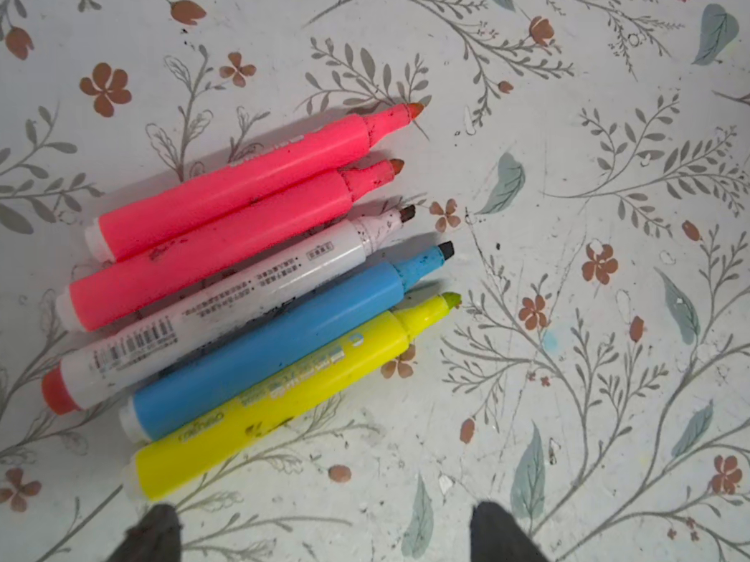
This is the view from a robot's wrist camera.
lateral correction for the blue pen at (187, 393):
left
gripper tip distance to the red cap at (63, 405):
9.2 centimeters
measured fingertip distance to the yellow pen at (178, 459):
6.9 centimeters
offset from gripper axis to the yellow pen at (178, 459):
4.5 centimeters to the left / 2.9 centimeters down
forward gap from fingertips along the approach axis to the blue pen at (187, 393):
5.5 centimeters
